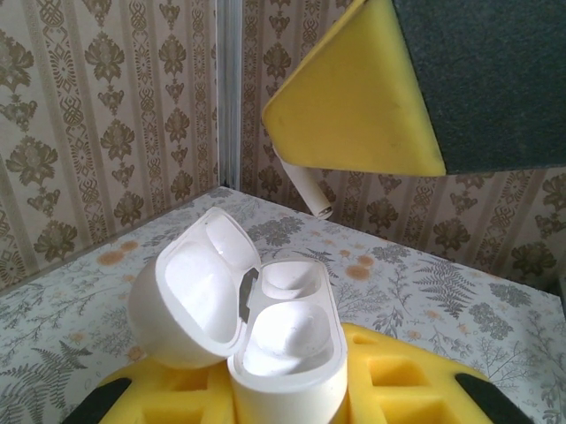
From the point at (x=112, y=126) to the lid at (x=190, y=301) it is 24.5 in.
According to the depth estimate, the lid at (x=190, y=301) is 2.3 in from the camera.
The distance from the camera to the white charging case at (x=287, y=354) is 2.5 in.
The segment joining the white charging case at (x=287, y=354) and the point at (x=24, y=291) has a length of 22.4 in.
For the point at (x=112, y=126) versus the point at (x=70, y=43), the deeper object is the point at (x=112, y=126).
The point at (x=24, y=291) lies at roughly 19.1 in from the camera.
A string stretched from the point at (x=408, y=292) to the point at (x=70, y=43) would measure 24.8 in.
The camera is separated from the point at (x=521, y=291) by 22.2 in.
